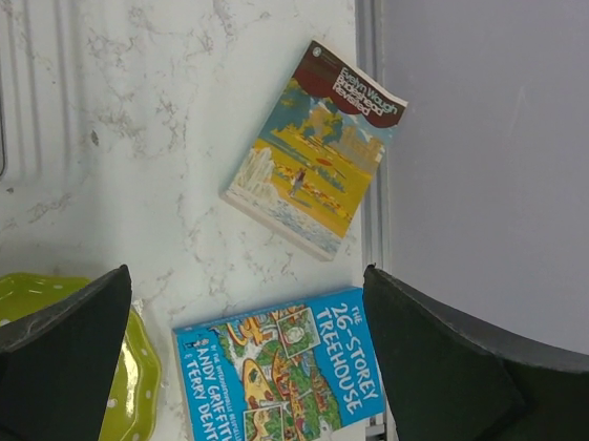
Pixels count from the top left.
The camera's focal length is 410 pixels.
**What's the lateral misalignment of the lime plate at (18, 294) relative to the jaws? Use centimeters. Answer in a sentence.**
Seen from the wrist camera, the lime plate at (18, 294) is offset from the fingertips by 18.0cm to the left.

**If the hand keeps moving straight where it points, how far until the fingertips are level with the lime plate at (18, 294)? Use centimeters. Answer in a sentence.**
The forward distance from the fingertips along the gripper's axis to the lime plate at (18, 294) is 8.4cm.

